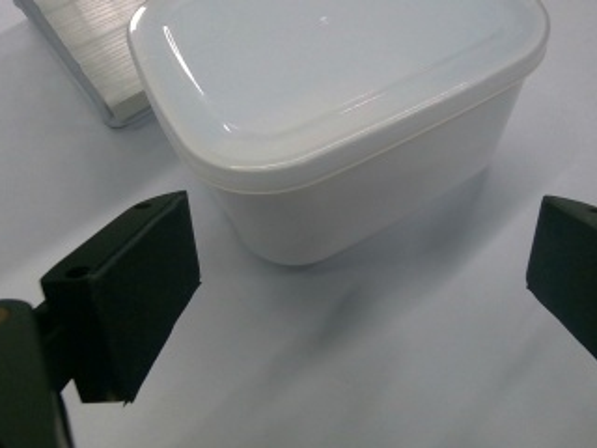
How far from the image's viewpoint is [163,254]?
0.086 m

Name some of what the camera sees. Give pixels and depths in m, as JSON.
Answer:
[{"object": "tub", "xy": [342, 112], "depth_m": 0.107}]

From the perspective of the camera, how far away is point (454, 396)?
12.0 cm

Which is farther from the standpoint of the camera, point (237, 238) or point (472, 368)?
point (237, 238)

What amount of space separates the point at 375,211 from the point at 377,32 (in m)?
0.059

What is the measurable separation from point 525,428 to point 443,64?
0.357 ft

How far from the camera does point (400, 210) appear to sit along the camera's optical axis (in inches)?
6.00

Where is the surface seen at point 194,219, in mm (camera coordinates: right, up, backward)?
(-43, 2, -176)

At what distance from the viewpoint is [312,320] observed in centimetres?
14.2

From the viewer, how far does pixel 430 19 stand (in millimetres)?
125

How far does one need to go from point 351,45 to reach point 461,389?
0.366 ft

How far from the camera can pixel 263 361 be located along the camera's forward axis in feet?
0.449

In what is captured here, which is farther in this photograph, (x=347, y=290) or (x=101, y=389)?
(x=347, y=290)

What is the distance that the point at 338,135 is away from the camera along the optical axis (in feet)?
0.336

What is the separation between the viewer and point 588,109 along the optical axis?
0.175m

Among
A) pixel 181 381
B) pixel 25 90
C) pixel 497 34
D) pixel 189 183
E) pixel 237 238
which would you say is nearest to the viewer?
pixel 497 34

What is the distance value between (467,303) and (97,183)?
0.170m

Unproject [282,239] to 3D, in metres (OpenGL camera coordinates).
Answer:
(-0.005, -0.005, -0.135)
